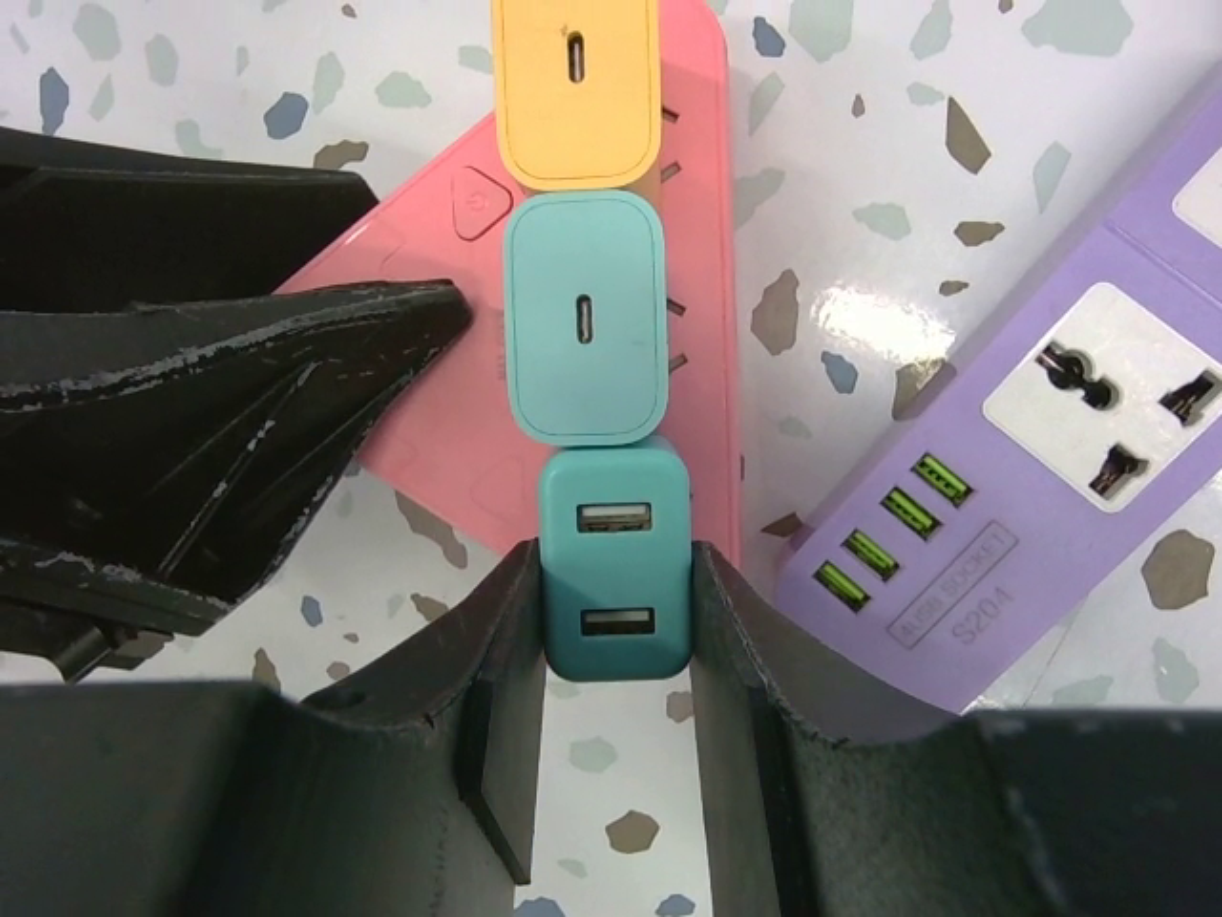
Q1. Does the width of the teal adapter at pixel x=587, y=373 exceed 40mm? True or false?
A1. False

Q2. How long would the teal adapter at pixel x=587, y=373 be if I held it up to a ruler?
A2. Approximately 41mm

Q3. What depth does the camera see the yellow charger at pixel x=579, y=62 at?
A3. Approximately 122mm

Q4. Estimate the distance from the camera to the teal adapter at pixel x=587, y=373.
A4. Approximately 127mm

